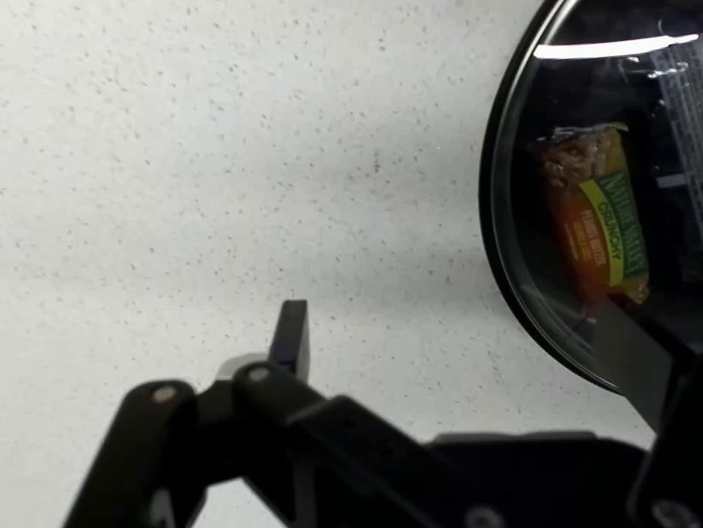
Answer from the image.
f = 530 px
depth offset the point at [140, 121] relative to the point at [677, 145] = 0.044 m
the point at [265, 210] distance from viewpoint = 0.342 m
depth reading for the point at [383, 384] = 0.394 m
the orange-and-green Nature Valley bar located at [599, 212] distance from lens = 0.295 m
